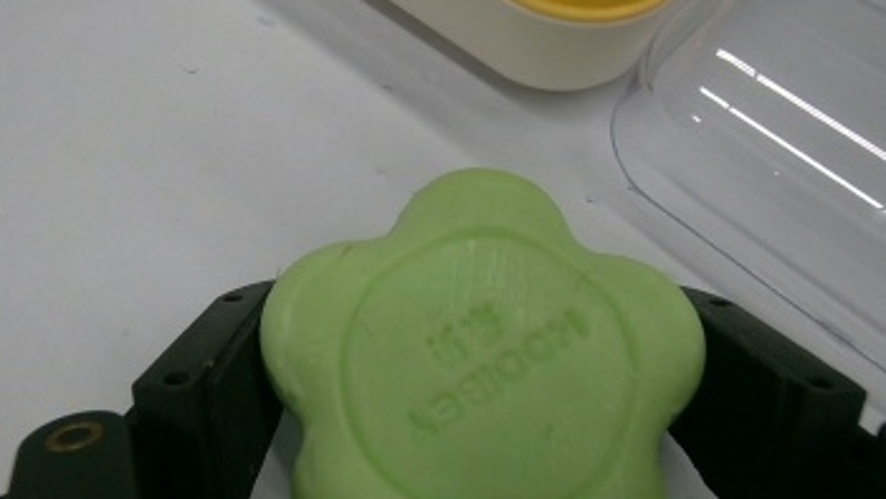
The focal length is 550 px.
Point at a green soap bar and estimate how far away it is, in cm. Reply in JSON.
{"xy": [484, 350], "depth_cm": 6.3}
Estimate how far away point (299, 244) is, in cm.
11.6
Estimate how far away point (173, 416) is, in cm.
6.4
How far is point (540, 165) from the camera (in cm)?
12.2
